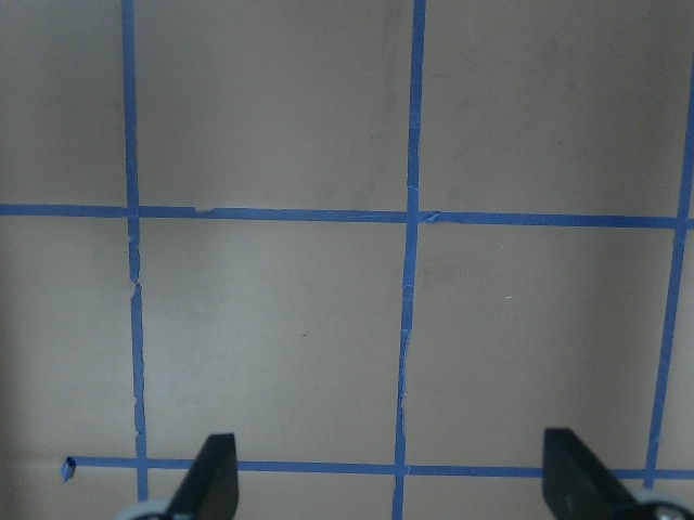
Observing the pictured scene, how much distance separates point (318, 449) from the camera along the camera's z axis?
0.469m

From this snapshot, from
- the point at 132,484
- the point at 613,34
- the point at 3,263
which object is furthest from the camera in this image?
the point at 132,484

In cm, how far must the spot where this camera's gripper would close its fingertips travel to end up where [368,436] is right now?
32.4

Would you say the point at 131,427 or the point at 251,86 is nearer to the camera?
the point at 251,86

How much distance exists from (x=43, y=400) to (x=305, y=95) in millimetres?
365

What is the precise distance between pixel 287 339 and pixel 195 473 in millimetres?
334

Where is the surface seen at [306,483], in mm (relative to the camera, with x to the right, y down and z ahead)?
(-40, 210, 475)

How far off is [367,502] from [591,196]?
0.347 metres

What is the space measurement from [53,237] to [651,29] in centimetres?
53.9

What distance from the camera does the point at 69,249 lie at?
443 mm

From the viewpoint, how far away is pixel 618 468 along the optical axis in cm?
47.1

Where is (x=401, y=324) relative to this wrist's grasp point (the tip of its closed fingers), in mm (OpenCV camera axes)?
(36, -1, 292)

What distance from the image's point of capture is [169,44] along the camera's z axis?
0.419 meters

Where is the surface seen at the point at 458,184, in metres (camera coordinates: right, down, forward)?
(0.095, -0.067, 0.435)

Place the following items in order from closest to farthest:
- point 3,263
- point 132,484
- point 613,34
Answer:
point 613,34 → point 3,263 → point 132,484

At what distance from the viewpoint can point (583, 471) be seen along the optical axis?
120 millimetres

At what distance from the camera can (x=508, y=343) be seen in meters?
0.455

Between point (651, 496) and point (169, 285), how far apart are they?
49.1cm

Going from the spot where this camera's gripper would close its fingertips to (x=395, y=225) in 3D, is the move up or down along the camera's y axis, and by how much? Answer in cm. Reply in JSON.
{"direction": "up", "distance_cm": 8.9}

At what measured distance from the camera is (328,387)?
0.461 m

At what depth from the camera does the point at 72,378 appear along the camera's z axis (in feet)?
1.507

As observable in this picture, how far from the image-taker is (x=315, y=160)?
43.2 cm

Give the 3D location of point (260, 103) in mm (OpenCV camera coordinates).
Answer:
(-74, -134, 425)

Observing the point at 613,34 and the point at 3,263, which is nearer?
the point at 613,34

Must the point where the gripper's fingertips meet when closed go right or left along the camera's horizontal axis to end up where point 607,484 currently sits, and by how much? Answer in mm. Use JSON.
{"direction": "right", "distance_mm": 46}

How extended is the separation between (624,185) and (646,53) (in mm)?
110
